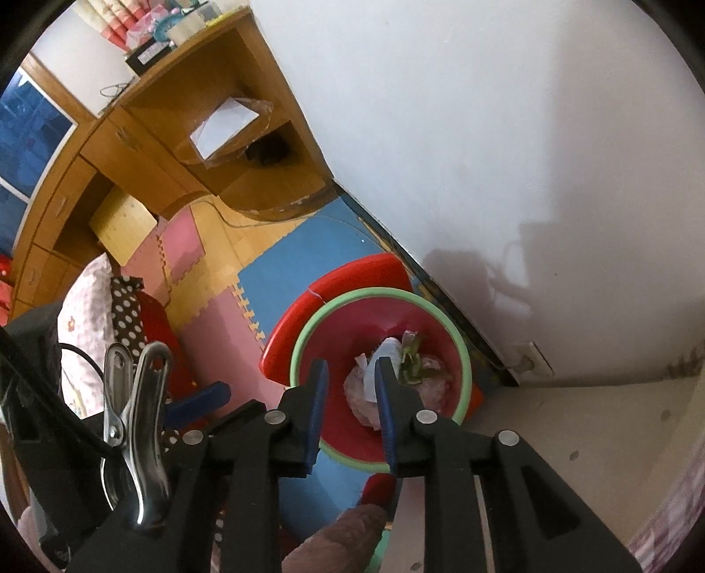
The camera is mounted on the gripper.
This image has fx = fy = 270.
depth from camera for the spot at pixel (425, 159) Approximately 33.8 cm.
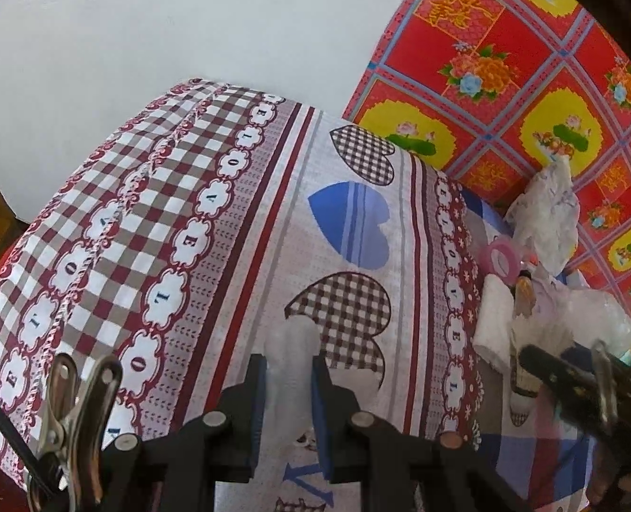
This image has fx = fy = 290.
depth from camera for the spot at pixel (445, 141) Approximately 29.8 cm.
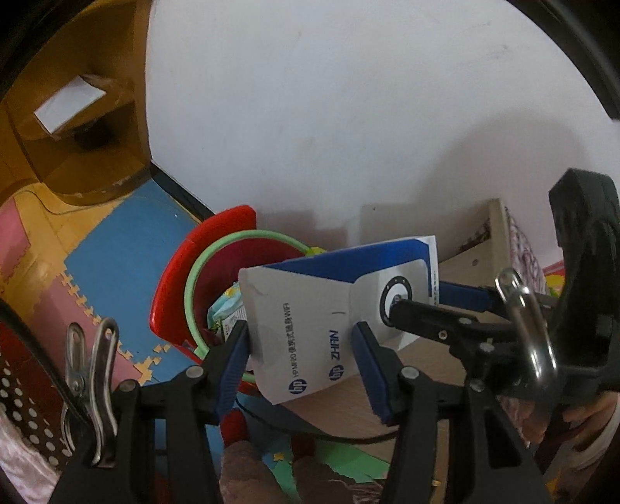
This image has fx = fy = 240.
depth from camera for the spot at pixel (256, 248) Approximately 42.4 cm.
